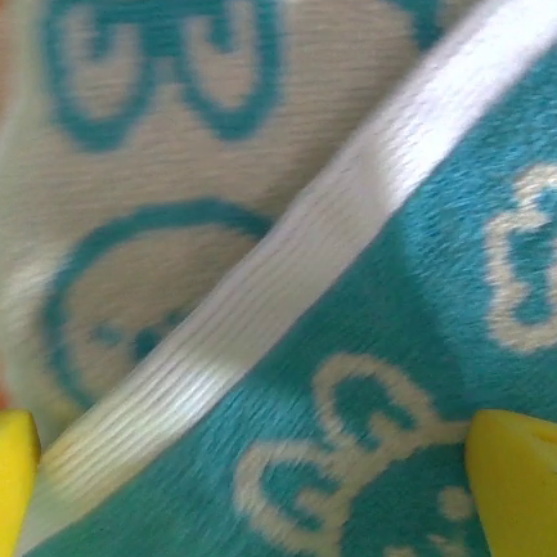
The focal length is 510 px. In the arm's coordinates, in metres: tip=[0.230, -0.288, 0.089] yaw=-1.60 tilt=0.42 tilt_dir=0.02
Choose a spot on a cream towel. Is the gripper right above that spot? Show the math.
Cream towel: pixel (149, 108)
Going straight down, the gripper lands at: (251, 438)
Error right in the picture ≈ -0.018 m
Error up in the picture ≈ 0.060 m
Picture right, in the arm's axes = (cos(yaw), sin(yaw)) = (cos(-1.60), sin(-1.60)) = (-0.029, -1.000)
Picture up, in the arm's axes = (-sin(yaw), cos(yaw)) = (1.000, -0.029)
Move = error right · picture right + error up · picture up = -0.018 · (-0.029, -1.000) + 0.060 · (1.000, -0.029) = (0.061, 0.016) m
Target = tip + move = (0.230, -0.288) + (0.061, 0.016) = (0.291, -0.272) m
Distance to move = √(0.061² + 0.016²) = 0.063 m
Lined up (within 0.02 m)? 0.063 ≥ 0.02, so no
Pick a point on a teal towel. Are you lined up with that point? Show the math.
Teal towel: pixel (521, 171)
Going straight down, the gripper lands at: (251, 438)
Error right in the picture ≈ 0.047 m
Error up in the picture ≈ 0.048 m
Picture right, in the arm's axes = (cos(yaw), sin(yaw)) = (cos(-1.60), sin(-1.60)) = (-0.029, -1.000)
Picture up, in the arm's axes = (-sin(yaw), cos(yaw)) = (1.000, -0.029)
Move = error right · picture right + error up · picture up = 0.047 · (-0.029, -1.000) + 0.048 · (1.000, -0.029) = (0.047, -0.048) m
Target = tip + move = (0.230, -0.288) + (0.047, -0.048) = (0.277, -0.336) m
Distance to move = √(0.047² + (-0.048)²) = 0.067 m
Lined up (within 0.02 m)? 0.067 ≥ 0.02, so no
